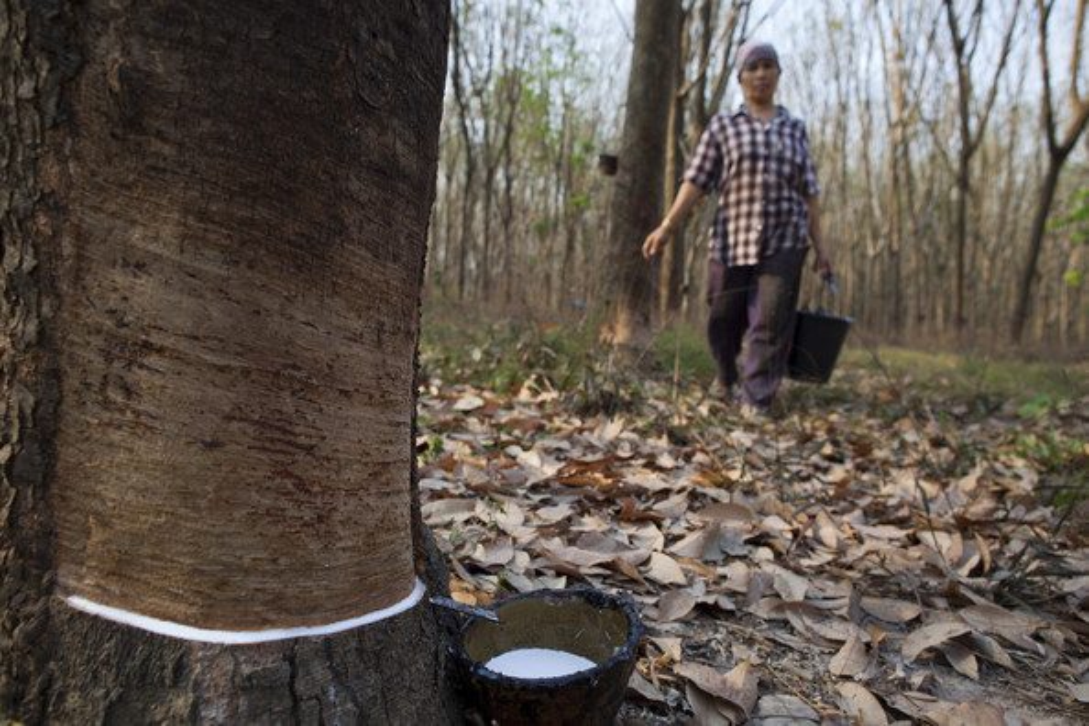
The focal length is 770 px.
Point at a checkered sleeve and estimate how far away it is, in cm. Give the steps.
Position in the image: (706, 158)
Endpoints: (701, 187), (717, 116)
Span in the image = √((717 - 701)² + (187 - 116)²) = 73 px
Physical span ≈ 30.9 cm
Depth = focal length × physical span / span in the image = 770 × 30.9 / 73 = 325.9 cm
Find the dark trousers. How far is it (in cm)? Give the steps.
Position in the image: (756, 316)
Endpoints: (745, 402), (761, 259)
Span in the image = √((761 - 745)² + (402 - 259)²) = 144 px
Physical span ≈ 58.8 cm
Depth = focal length × physical span / span in the image = 770 × 58.8 / 144 = 314.4 cm
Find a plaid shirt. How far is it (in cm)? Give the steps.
Position in the image: (756, 184)
Endpoints: (747, 109), (756, 263)
Span in the image = √((756 - 747)² + (263 - 109)²) = 154 px
Physical span ≈ 62.9 cm
Depth = focal length × physical span / span in the image = 770 × 62.9 / 154 = 314.5 cm
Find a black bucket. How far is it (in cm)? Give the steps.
Position in the image: (816, 345)
Endpoints: (802, 380), (829, 316)
Span in the image = √((829 - 802)² + (380 - 316)²) = 69 px
Physical span ≈ 30.6 cm
Depth = focal length × physical span / span in the image = 770 × 30.6 / 69 = 341.5 cm
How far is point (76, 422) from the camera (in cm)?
106.7
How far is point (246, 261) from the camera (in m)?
1.060
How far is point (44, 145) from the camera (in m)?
1.044
